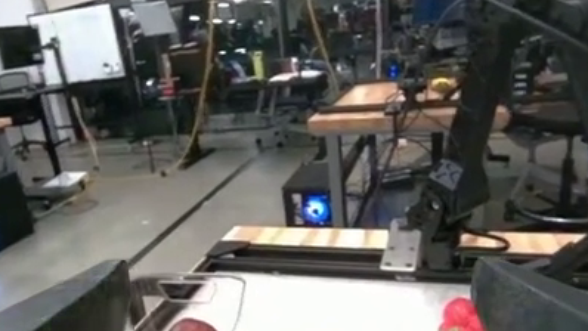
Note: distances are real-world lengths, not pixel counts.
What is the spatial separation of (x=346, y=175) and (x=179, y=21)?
10.434ft

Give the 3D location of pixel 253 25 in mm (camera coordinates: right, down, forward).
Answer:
(-395, -1315, 4612)

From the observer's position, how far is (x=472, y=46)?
59.4 cm

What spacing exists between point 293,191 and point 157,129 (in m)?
2.971

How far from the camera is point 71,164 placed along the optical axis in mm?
4894

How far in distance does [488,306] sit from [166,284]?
64.7 cm

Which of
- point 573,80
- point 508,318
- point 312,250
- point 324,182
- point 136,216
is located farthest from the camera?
point 136,216

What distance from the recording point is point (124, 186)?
408.2cm

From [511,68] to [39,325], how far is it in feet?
2.119

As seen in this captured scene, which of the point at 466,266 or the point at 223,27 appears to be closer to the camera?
the point at 466,266

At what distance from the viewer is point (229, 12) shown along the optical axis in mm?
4621

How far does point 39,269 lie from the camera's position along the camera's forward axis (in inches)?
104.49

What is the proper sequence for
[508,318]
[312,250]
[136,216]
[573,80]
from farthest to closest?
1. [136,216]
2. [312,250]
3. [573,80]
4. [508,318]

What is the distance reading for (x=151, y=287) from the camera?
2.236 ft

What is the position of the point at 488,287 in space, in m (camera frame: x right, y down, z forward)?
(0.041, 0.026, 0.102)

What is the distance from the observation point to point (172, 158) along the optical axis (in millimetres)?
4732

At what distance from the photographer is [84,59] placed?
4.443 metres

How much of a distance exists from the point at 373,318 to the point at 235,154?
424.9cm

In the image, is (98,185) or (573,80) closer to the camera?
(573,80)

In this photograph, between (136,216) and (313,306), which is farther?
(136,216)

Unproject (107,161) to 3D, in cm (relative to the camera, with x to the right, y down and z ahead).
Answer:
(-199.7, -4.0, 497.8)

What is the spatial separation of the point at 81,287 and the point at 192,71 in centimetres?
412.0

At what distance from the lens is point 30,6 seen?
5000 millimetres
